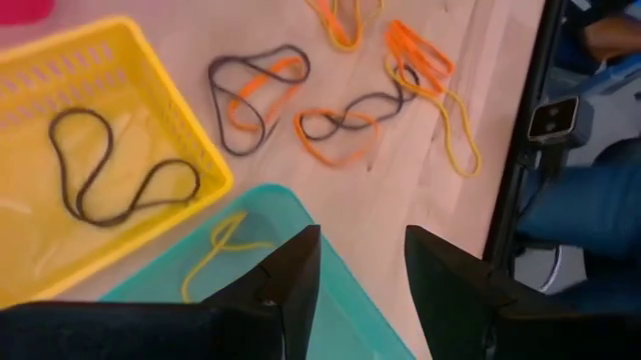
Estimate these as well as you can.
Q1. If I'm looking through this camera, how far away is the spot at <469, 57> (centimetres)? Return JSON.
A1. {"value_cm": 34.0}

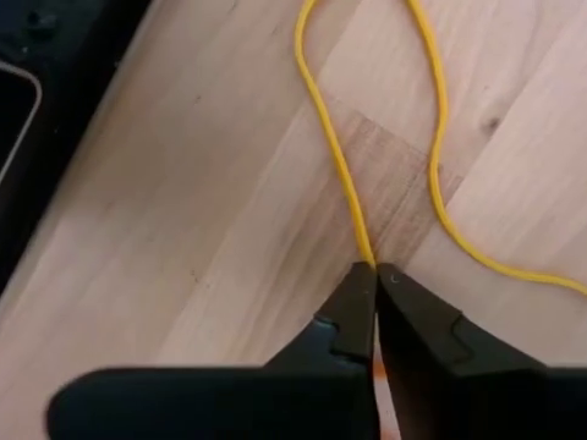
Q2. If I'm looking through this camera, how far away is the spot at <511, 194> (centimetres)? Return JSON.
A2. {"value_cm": 9.4}

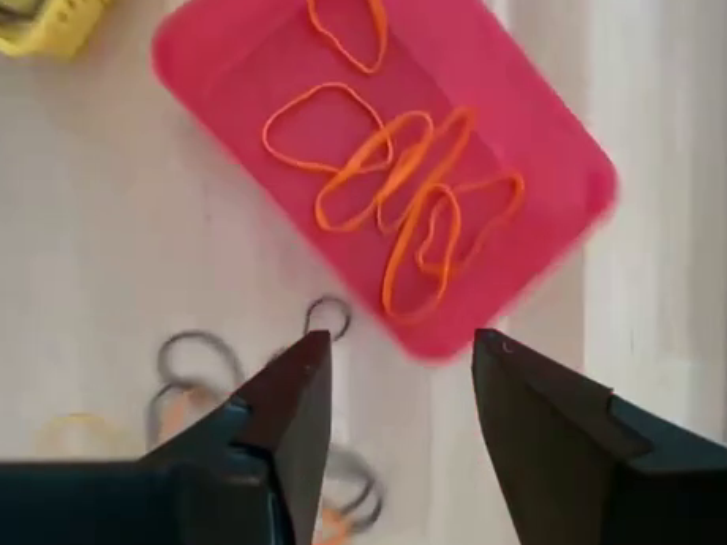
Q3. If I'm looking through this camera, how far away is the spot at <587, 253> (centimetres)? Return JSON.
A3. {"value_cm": 30.6}

